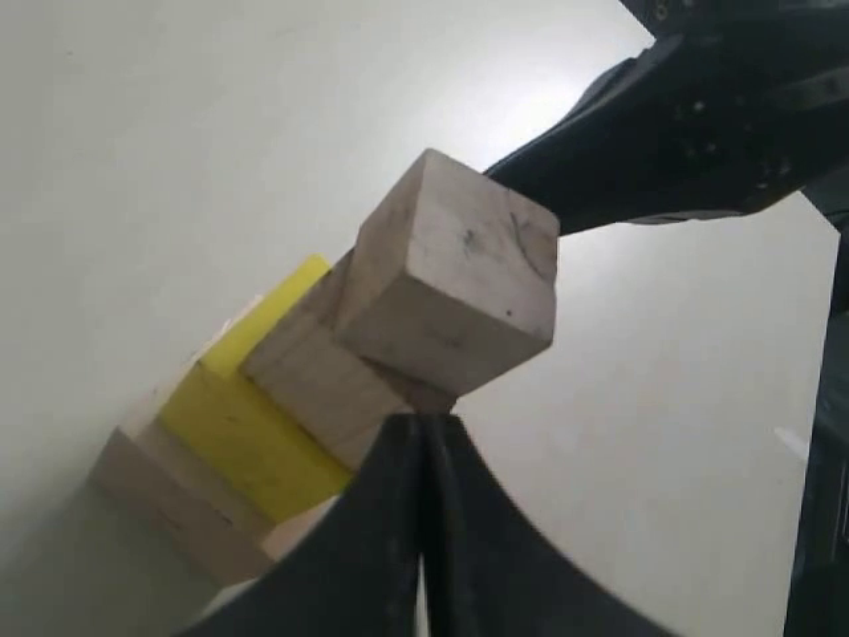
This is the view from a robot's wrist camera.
In this image, is the small wood cube at (449, 301) narrower than 80 mm? Yes or no?

yes

Tell me the distance between the camera and the small wood cube at (449, 301). Roughly is fine.

138 mm

